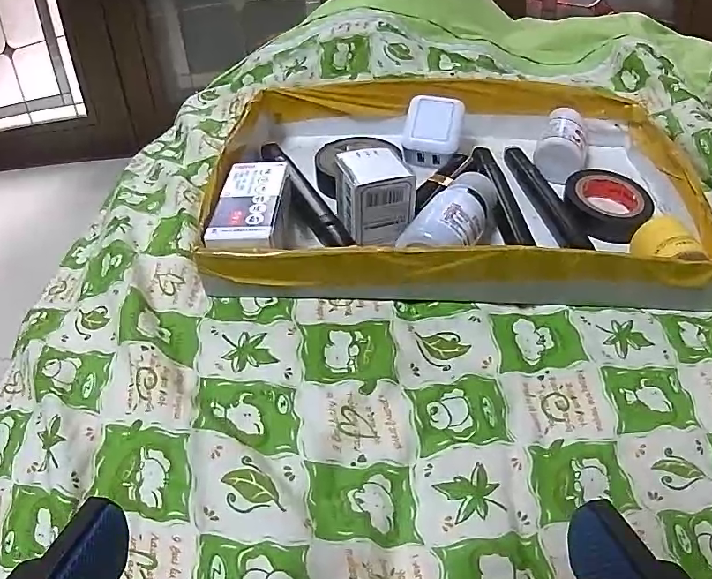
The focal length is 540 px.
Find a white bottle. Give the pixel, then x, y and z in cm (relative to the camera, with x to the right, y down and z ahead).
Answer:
[450,216], at (4.8, -3.8, 27.4)

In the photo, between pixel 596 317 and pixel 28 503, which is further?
pixel 596 317

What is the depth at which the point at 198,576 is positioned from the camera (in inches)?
6.69

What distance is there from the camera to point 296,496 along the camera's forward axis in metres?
0.196

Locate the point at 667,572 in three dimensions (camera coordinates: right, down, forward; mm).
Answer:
(53, 46, 71)

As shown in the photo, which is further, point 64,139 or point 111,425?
point 64,139

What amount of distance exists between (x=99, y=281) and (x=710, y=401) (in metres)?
0.326

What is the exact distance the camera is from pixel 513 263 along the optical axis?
252mm

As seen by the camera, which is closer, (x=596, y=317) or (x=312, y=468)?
(x=312, y=468)

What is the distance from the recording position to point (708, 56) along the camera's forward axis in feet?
1.684

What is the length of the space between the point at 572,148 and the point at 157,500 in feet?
1.048

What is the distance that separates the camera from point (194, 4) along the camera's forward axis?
1.205 meters

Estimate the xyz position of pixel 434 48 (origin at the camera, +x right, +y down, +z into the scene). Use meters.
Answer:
(0.070, -0.217, 0.449)

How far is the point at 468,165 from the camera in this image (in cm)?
34.7

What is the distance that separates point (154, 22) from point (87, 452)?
1.373 m

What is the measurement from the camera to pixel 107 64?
4.383 ft

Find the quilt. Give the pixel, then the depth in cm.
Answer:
[357, 443], 22.1 cm

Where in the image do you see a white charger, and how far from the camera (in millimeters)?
[434,128], 358 millimeters

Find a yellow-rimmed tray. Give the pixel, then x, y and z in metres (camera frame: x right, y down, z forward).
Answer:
(445, 271), at (0.043, -0.009, 0.259)

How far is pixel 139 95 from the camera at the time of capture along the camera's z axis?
139.4cm

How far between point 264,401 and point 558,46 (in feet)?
1.634
